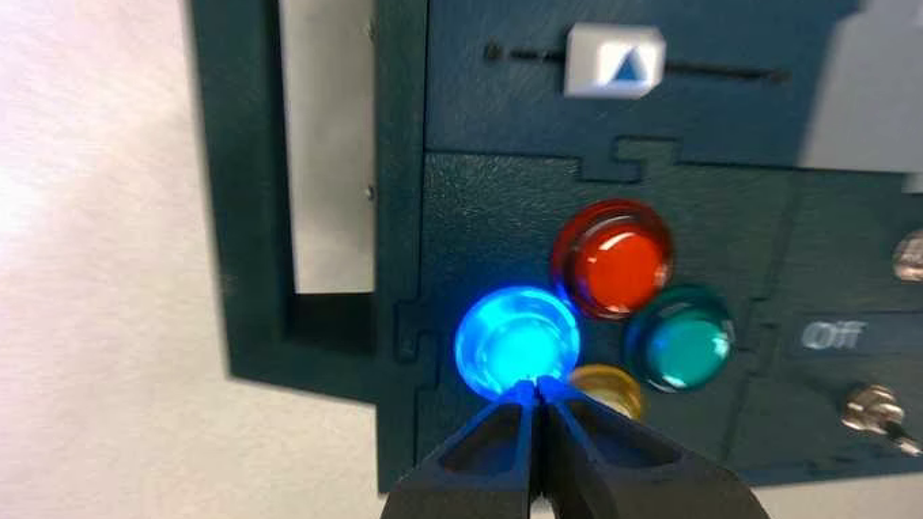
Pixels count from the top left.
Depth check: which is nearer the camera, the white slider cap or the blue button at [517, 343]?
the white slider cap
Can I get the width of the white slider cap? (in mm)
15 mm
How far away does the red button at [612, 257] sit from the point where this was shot? (in mm)
145 mm
What distance separates the teal button at [680, 348] from the camera? (in mm)
160 mm
